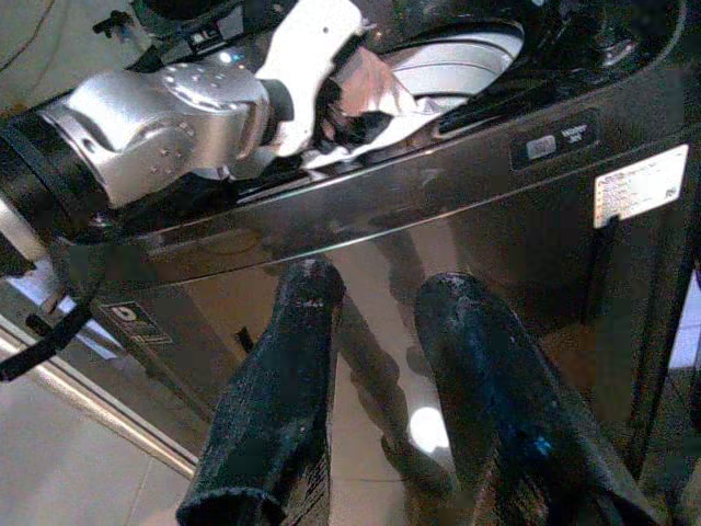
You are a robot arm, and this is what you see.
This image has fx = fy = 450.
Camera distance of pixel x=590, y=87?

Roughly 26.9 centimeters.

I'm wondering how far pixel x=650, y=227 is from pixel x=457, y=312.

Roughly 33.0 centimeters.

From the camera's point of view, how much farther is pixel x=650, y=227 than pixel x=457, y=312?

Roughly 25.1 centimeters.

Pixel x=644, y=249 farther than pixel x=297, y=412 by?

Roughly 28.5 centimeters.

How much further from the lens than pixel x=466, y=471 is pixel x=297, y=43?

Roughly 22.4 centimeters.

Find the real distance, not the image one, between pixel x=297, y=412 and pixel x=590, y=87.

Roughly 29.1 centimeters.

